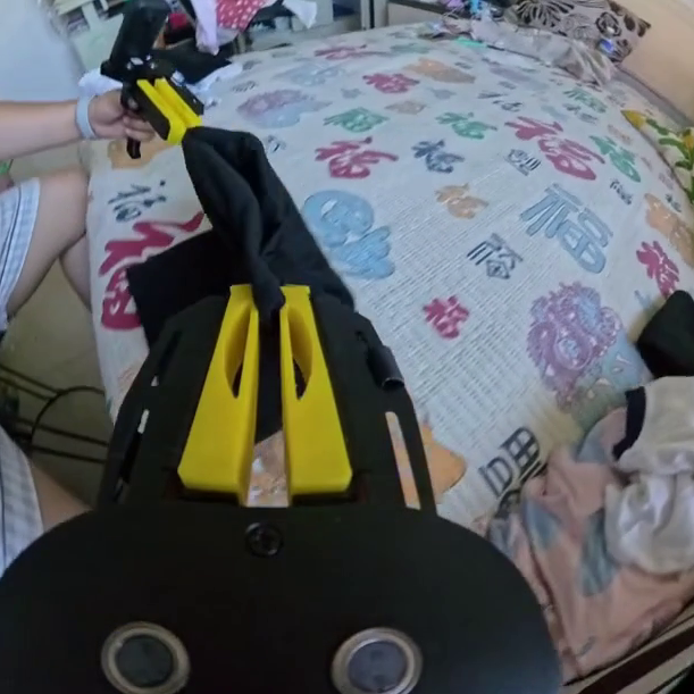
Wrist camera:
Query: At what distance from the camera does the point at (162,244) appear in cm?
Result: 35.2
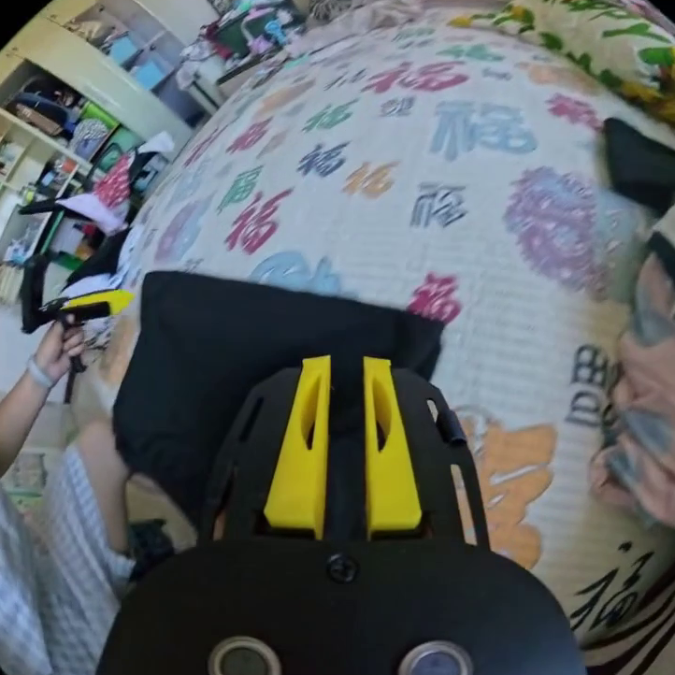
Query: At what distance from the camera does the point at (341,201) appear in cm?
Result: 30.1
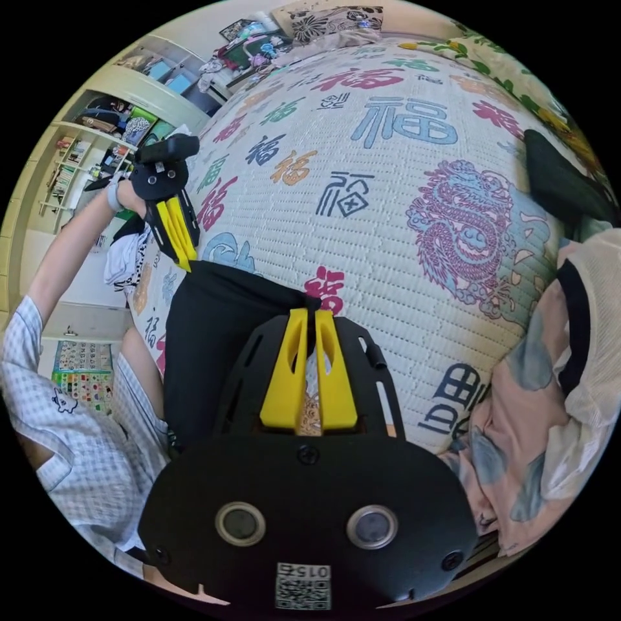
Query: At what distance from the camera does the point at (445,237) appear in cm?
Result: 12.3
